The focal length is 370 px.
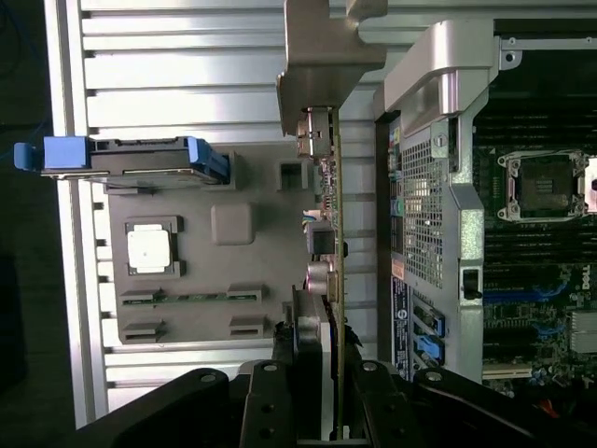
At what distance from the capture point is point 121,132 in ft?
1.28

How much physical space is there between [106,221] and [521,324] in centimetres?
46.3

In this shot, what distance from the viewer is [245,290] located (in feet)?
1.23

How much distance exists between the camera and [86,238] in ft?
1.29

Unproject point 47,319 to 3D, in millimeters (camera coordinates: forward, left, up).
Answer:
(1227, 847, -309)

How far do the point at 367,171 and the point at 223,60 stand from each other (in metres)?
0.19

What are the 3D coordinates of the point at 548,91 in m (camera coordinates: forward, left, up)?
(0.347, -0.239, 0.131)

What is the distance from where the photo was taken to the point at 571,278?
393 millimetres

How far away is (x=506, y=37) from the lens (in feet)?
0.75

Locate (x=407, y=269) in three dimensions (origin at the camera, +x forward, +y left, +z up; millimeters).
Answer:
(340, -101, -38)

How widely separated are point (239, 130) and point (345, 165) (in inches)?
4.72

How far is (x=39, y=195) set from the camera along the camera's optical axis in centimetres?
120.4

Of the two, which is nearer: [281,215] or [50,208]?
[281,215]

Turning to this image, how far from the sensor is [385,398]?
8.8 centimetres

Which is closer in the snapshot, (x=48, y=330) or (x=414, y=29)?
(x=414, y=29)

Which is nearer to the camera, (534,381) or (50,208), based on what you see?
(534,381)

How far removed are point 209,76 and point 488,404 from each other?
388mm

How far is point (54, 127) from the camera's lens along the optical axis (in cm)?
38.6

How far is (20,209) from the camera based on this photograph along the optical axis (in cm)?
120.7

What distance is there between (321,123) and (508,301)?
0.36 meters

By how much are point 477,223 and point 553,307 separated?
9.66 inches
